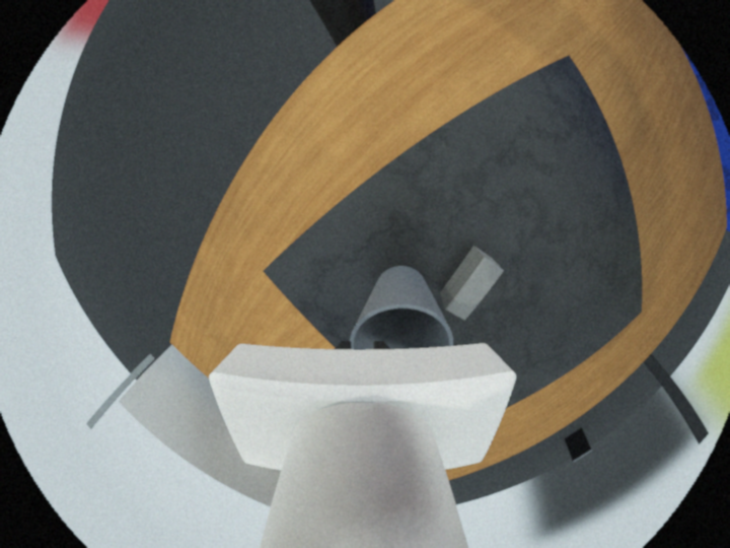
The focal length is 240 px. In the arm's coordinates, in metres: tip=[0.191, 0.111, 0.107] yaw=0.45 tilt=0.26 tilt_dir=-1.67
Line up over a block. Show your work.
Block: pixel (469, 283)
Going straight down, the gripper lands at: (370, 307)
Error right in the image ~ 0.091 m
Error up in the image ~ 0.009 m
Image right, in the arm's axes = (cos(yaw), sin(yaw)) = (cos(0.45), sin(0.45)) = (0.900, 0.435)
Image up, in the arm's axes = (-sin(yaw), cos(yaw)) = (-0.435, 0.900)
Move = error right * image right + error up * image up = 0.091 * (0.900, 0.435) + 0.009 * (-0.435, 0.900) = (0.078, 0.048) m
Goal = tip + move = (0.191, 0.111) + (0.078, 0.048) = (0.269, 0.159) m
Length of the move = sqrt(0.078**2 + 0.048**2) = 0.092 m
Already lined up (within 0.02 m)? 0.092 >= 0.02, so no
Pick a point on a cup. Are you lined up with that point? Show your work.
Cup: pixel (402, 321)
Going straight down, the gripper lands at: (370, 307)
Error right in the image ~ 0.030 m
Error up in the image ~ -0.047 m
Image right, in the arm's axes = (cos(yaw), sin(yaw)) = (cos(0.45), sin(0.45)) = (0.900, 0.435)
Image up, in the arm's axes = (-sin(yaw), cos(yaw)) = (-0.435, 0.900)
Move = error right * image right + error up * image up = 0.030 * (0.900, 0.435) + (-0.047) * (-0.435, 0.900) = (0.047, -0.029) m
Goal = tip + move = (0.191, 0.111) + (0.047, -0.029) = (0.238, 0.082) m
Length of the move = sqrt(0.047**2 + (-0.029)**2) = 0.055 m
Lined up (within 0.02 m)? 0.055 >= 0.02, so no
